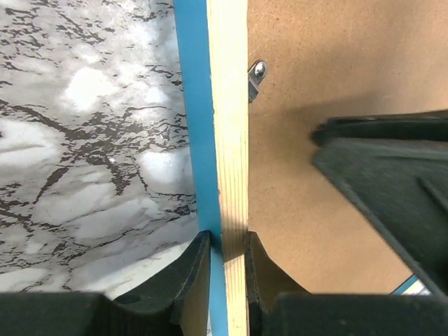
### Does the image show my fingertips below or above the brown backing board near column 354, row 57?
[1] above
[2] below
[2]

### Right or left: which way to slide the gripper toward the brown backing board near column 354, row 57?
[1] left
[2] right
[2]

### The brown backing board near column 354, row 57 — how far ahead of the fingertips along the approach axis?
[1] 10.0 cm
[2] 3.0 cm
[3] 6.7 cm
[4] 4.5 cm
[3]

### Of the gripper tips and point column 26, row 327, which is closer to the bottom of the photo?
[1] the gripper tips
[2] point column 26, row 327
[2]

